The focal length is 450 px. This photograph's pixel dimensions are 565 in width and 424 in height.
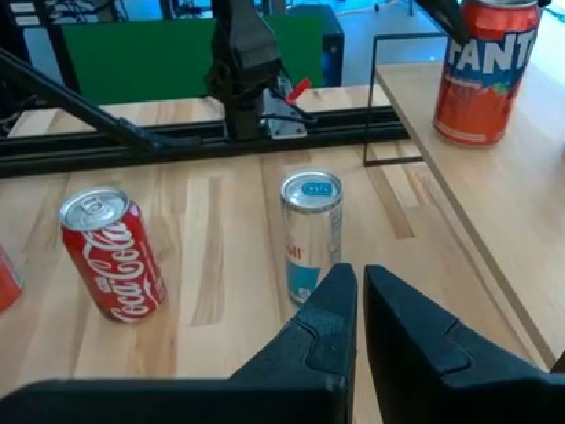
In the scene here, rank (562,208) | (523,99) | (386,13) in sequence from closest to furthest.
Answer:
(562,208) < (523,99) < (386,13)

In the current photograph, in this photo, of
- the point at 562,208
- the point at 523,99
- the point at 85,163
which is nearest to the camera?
the point at 562,208

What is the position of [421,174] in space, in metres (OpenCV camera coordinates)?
(0.189, -0.052, 0.595)

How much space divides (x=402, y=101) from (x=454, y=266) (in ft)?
0.608

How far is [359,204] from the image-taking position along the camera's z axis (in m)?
0.557

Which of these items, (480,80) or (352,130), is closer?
(480,80)

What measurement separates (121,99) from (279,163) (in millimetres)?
1218

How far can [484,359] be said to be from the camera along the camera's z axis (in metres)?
0.060

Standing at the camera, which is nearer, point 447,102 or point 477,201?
point 477,201

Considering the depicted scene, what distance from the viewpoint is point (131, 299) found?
0.417 metres

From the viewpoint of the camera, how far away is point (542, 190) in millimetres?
334

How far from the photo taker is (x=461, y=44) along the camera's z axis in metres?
0.329

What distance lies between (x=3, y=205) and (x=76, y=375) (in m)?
0.291

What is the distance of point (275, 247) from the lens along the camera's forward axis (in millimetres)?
509

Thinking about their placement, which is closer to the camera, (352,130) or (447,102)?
(447,102)

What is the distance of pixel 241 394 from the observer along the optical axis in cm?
3.5

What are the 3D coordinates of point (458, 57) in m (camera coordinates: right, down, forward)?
(0.139, -0.123, 0.341)

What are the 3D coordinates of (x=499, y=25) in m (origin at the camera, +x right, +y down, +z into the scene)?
(0.157, -0.135, 0.308)

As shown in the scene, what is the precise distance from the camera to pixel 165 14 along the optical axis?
61.40 inches

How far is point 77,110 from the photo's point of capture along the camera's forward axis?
585 millimetres

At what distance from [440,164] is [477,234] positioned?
3.39 inches

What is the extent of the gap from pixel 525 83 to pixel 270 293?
0.363 meters

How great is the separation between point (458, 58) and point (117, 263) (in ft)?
1.061
